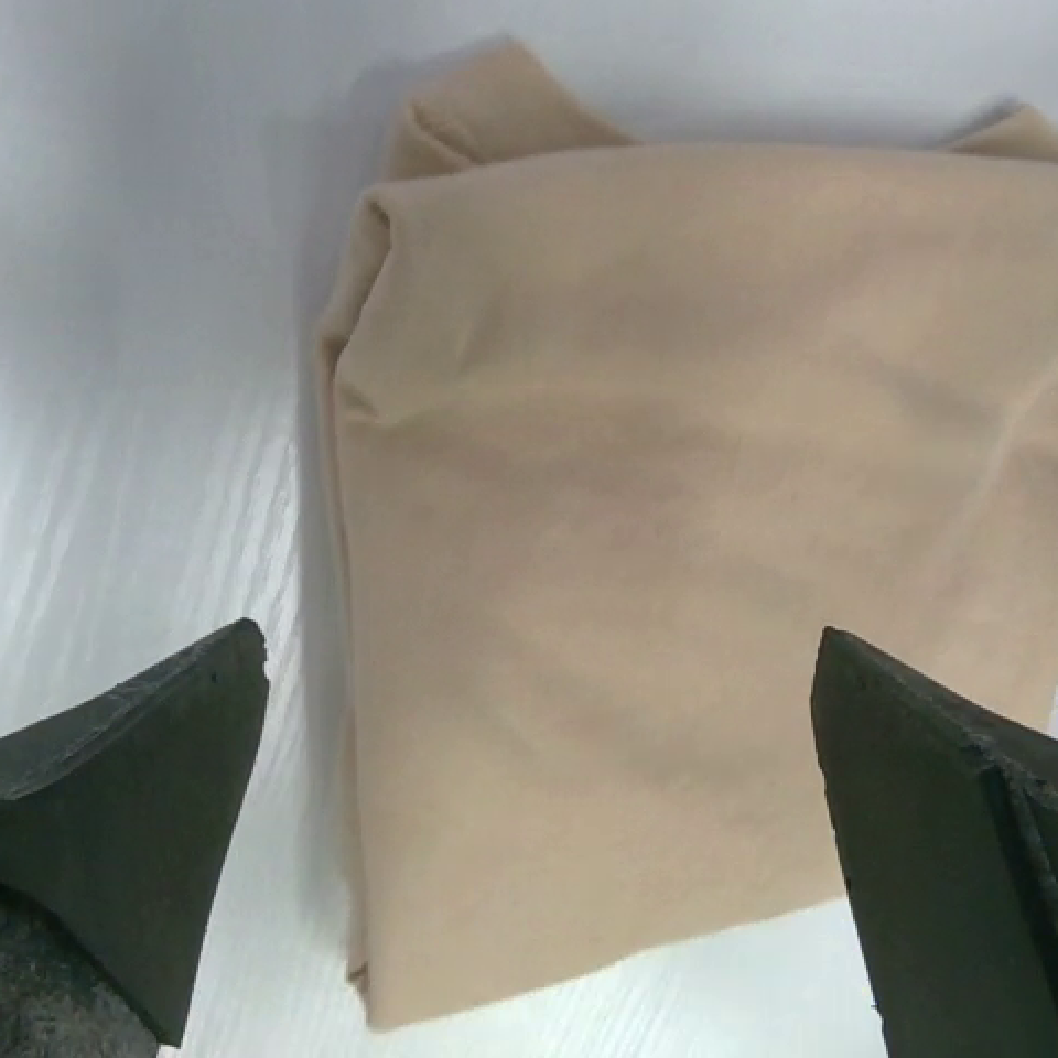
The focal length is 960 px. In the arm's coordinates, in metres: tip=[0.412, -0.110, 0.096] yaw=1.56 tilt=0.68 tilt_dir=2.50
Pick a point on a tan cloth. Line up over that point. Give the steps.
Tan cloth: pixel (717, 373)
Where the gripper would land: (388, 503)
Error right in the image ~ 0.081 m
Error up in the image ~ 0.026 m
Image right, in the arm's axes = (cos(yaw), sin(yaw)) = (cos(1.56), sin(1.56)) = (0.011, 1.000)
Image up, in the arm's axes = (-sin(yaw), cos(yaw)) = (-1.000, 0.011)
Move = error right * image right + error up * image up = 0.081 * (0.011, 1.000) + 0.026 * (-1.000, 0.011) = (-0.025, 0.081) m
New position = tip + move = (0.412, -0.110) + (-0.025, 0.081) = (0.387, -0.029) m
Distance to move = sqrt((-0.025)**2 + 0.081**2) = 0.085 m
Lined up before the move (within 0.02 m)? 0.085 >= 0.02, so no
